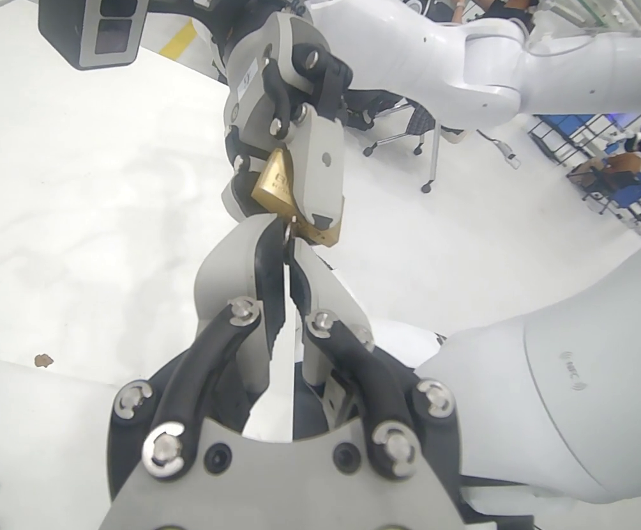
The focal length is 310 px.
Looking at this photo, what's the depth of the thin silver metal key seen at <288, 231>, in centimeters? 13.3 cm
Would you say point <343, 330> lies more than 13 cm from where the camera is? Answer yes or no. No
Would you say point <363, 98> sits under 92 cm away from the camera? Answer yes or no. No
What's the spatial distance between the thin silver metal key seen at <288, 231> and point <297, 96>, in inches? 2.5 in
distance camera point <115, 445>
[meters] 0.064 m
